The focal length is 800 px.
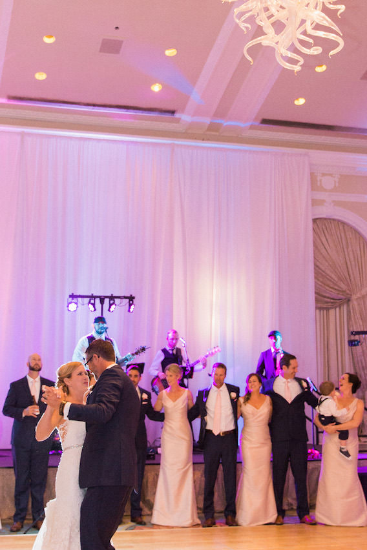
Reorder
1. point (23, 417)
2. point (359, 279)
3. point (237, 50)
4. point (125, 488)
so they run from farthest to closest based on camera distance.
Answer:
point (359, 279), point (237, 50), point (23, 417), point (125, 488)

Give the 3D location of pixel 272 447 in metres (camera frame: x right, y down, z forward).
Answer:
(0.92, 1.78, 8.44)

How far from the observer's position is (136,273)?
10612 mm

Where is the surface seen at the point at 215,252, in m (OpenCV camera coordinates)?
(0.44, -0.32, 10.93)

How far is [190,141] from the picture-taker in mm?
11083

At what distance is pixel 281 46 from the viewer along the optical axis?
3633 mm

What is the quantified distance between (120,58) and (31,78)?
3.81 feet

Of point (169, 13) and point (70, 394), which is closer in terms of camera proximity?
point (70, 394)

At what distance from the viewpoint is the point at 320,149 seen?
462 inches

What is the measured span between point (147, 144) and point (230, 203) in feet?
4.67

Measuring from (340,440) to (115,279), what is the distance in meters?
3.78

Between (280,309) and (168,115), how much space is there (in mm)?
3075

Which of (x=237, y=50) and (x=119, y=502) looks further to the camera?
(x=237, y=50)

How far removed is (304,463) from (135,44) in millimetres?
5139

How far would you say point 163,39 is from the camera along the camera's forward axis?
9.36 meters

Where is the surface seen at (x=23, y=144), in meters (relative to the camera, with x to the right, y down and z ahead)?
(-2.12, -1.73, 10.40)

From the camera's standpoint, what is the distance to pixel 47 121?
10.6 meters

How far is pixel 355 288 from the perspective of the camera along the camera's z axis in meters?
11.8

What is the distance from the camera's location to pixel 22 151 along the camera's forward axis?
34.1ft

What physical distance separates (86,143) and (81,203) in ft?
2.76

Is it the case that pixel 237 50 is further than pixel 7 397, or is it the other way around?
pixel 237 50

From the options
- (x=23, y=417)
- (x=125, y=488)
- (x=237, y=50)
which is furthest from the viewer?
(x=237, y=50)

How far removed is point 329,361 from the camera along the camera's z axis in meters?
11.7
